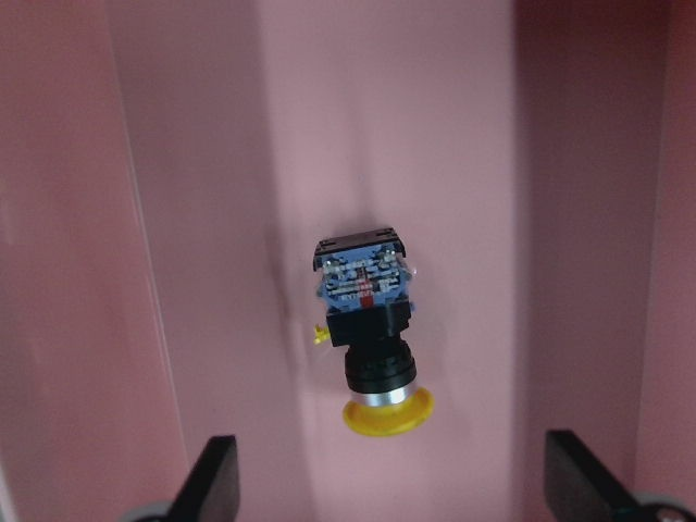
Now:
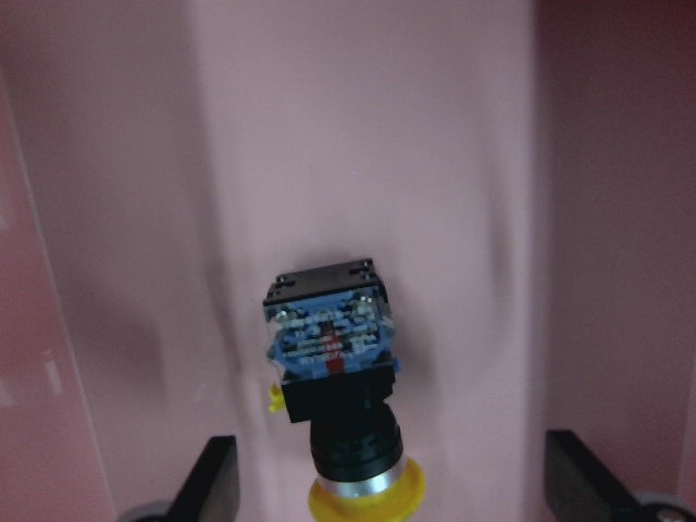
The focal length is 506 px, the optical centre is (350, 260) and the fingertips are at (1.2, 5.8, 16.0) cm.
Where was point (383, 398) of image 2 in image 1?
[401, 330]
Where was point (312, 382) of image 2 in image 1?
[350, 314]
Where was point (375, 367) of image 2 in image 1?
[397, 302]
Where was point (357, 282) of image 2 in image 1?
[383, 238]
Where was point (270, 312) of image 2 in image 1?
[318, 263]
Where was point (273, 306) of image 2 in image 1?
[321, 256]
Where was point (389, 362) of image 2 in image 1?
[407, 300]
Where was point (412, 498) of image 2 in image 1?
[424, 409]
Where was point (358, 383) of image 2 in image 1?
[383, 315]
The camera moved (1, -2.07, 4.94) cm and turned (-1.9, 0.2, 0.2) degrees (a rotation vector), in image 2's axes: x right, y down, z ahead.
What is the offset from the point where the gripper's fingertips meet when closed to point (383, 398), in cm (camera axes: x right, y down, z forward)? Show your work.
In image 1: (401, 330)
Lens distortion: small
Without the rotation = (401, 330) rotated by (1.9, -0.2, -0.2) degrees = (399, 313)
Disparity in y = 313 − 398 = -85 px
Pixels from centre = 313 − 260 = 53 px
Depth = (focal length × move down − pixels from centre × move ahead) ÷ disparity = (506 × (-2.07) − 53 × 4.94) ÷ (-85) = (-1047.42 − 261.82) ÷ (-85) = -1309.24 ÷ (-85) = 15.4 cm
Right of the camera = (x − centre x) × depth ÷ focal length = (383 − 350) × 15.4 ÷ 506 = 1.0 cm
Down from the camera = (y − centre y) × depth ÷ focal length = (398 − 260) × 15.4 ÷ 506 = 4.2 cm
Offset = (right, down, depth) − fingertips = (1.0, 4.2, 15.4) − (1.2, 5.8, 16.0) = (-0.2, -1.6, -0.6) cm
Would closing now pinch that exact spot? maybe
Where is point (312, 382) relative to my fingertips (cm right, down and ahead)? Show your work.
In image 1: (350, 314)
Lens distortion: small
Without the rotation = (350, 314) rotated by (1.9, -0.2, -0.2) degrees = (348, 297)
Disparity in y = 297 − 382 = -85 px
Pixels from centre = 297 − 260 = 37 px
Depth = (focal length × move down − pixels from centre × move ahead) ÷ disparity = (506 × (-2.07) − 37 × 4.94) ÷ (-85) = (-1047.42 − 182.78) ÷ (-85) = -1230.2 ÷ (-85) = 14.5 cm
Right of the camera = (x − centre x) × depth ÷ focal length = (312 − 350) × 14.5 ÷ 506 = -1.1 cm
Down from the camera = (y − centre y) × depth ÷ focal length = (382 − 260) × 14.5 ÷ 506 = 3.5 cm
Offset = (right, down, depth) − fingertips = (-1.1, 3.5, 14.5) − (1.2, 5.8, 16.0) = (-2.3, -2.3, -1.5) cm
Would closing now pinch that exact spot? no
